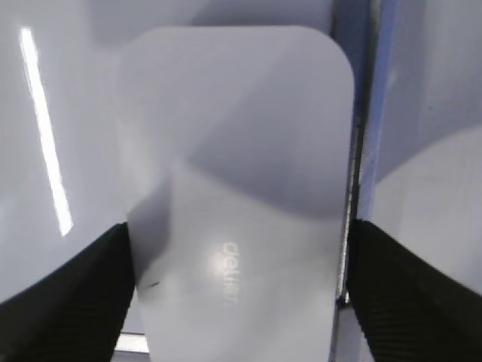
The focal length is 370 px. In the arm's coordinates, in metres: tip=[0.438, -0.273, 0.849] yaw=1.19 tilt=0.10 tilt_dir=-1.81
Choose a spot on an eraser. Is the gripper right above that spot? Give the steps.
Eraser: pixel (237, 197)
Going straight down, the gripper lands at: (239, 244)
Error right in the picture ≈ 0.000 m
Error up in the picture ≈ 0.024 m
Picture right, in the arm's axes = (cos(yaw), sin(yaw)) = (cos(1.19), sin(1.19)) = (0.372, 0.928)
Picture up, in the arm's axes = (-sin(yaw), cos(yaw)) = (-0.928, 0.372)
Move = error right · picture right + error up · picture up = 0.000 · (0.372, 0.928) + 0.024 · (-0.928, 0.372) = (-0.022, 0.009) m
New position = tip + move = (0.438, -0.273) + (-0.022, 0.009) = (0.416, -0.264) m
Distance to move = √((-0.022)² + 0.009²) = 0.024 m
Lined up (within 0.02 m)? 0.024 ≥ 0.02, so no
